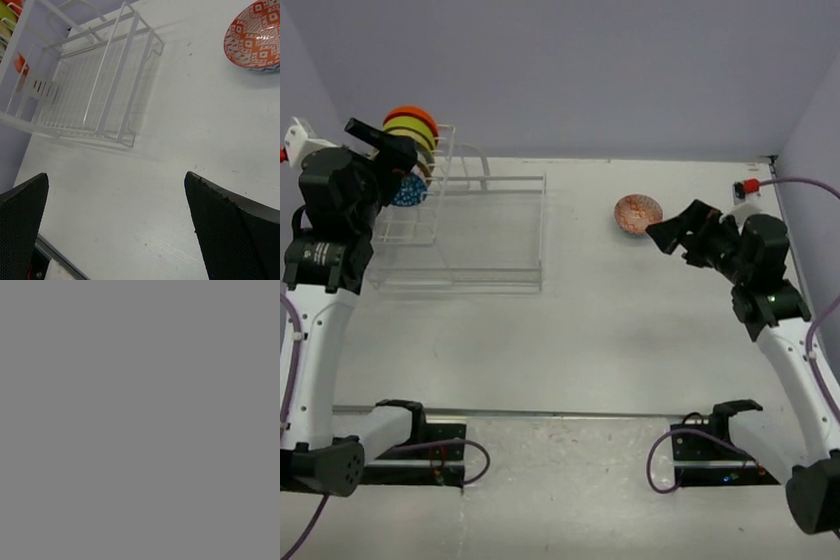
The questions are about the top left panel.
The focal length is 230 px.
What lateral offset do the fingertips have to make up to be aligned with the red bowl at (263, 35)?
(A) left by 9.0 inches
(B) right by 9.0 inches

B

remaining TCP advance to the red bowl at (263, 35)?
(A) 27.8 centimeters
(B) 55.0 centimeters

A

